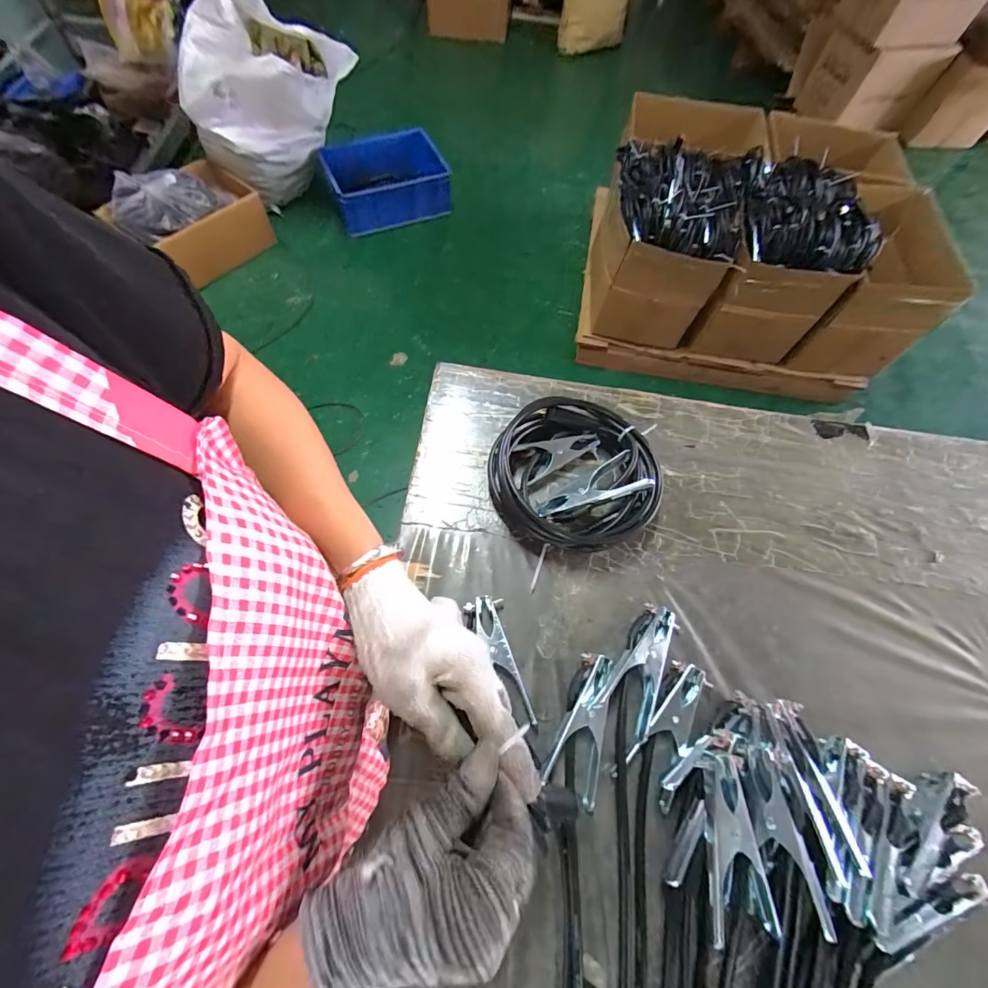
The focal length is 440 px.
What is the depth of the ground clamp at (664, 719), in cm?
44.2
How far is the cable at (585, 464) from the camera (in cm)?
53.4
